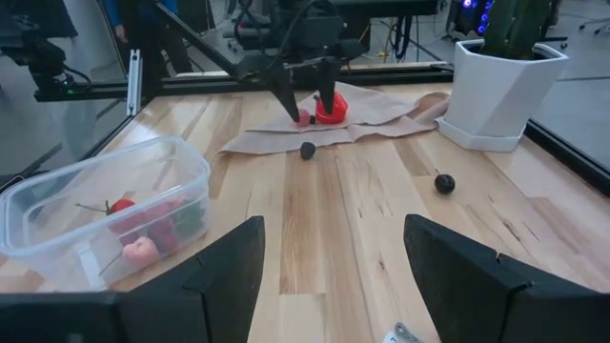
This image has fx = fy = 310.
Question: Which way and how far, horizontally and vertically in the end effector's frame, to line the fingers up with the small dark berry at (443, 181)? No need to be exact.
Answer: Move the gripper 17 centimeters right and 9 centimeters down.

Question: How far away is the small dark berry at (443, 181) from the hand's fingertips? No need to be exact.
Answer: 33 centimeters in a straight line.

